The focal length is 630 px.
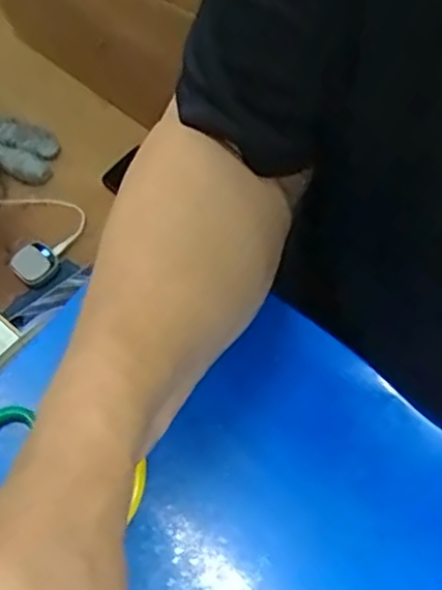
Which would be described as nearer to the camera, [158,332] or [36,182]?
[158,332]

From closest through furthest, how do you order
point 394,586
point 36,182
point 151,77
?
point 394,586 → point 151,77 → point 36,182

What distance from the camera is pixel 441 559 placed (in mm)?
384

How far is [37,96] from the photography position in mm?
986

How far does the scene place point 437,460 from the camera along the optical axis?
40.6 centimetres

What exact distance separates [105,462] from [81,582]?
0.134ft

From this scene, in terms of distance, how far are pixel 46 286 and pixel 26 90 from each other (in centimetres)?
32.3

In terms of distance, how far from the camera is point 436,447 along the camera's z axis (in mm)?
408

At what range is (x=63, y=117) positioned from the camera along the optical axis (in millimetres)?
977

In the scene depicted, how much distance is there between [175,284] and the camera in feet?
0.912

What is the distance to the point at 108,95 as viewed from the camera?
0.758 m

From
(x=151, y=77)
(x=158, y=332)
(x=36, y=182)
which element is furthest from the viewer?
(x=36, y=182)

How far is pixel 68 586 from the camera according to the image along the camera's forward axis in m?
0.180

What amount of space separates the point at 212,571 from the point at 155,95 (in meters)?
0.605

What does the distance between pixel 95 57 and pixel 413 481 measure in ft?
1.862

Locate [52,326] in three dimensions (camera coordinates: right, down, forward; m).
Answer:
(-0.110, 0.021, 0.407)

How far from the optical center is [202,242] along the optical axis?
297 mm

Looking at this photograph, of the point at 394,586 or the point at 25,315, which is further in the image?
the point at 25,315

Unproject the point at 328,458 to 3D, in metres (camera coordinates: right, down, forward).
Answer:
(0.068, 0.105, 0.401)

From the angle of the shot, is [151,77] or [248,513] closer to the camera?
[248,513]

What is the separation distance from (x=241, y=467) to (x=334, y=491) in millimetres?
62

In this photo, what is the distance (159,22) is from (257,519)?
1.999 feet

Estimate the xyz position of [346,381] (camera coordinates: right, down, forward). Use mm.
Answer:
(81, 57, 415)
